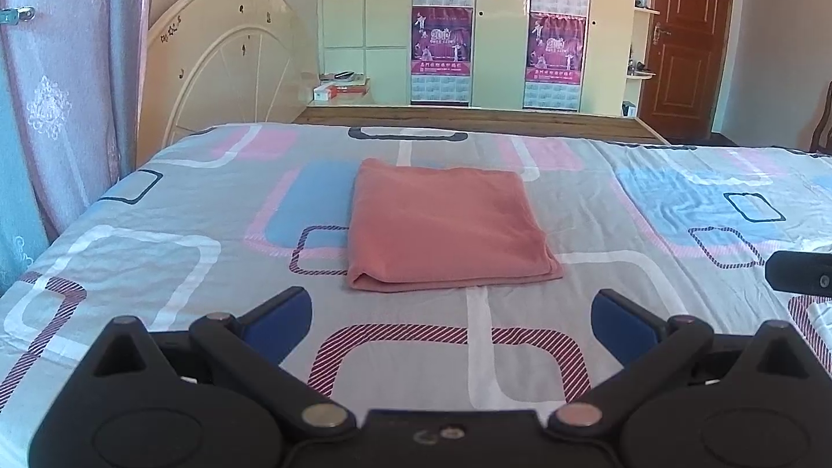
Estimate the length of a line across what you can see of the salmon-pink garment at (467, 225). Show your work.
Real size ≈ 24.9 cm
Edge pixels: (349, 225), (538, 225)
Size in the image = 538 − 349 = 189 px
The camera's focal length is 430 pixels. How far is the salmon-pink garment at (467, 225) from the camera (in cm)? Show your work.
Distance from the camera = focal length × real size / size in the image = 430 × 24.9 / 189 = 56.7 cm
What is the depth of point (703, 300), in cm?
44.4
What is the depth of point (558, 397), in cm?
33.8
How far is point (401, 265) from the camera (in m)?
0.485
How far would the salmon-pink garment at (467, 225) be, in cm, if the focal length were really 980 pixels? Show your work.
Distance from the camera = focal length × real size / size in the image = 980 × 24.9 / 189 = 129.1 cm
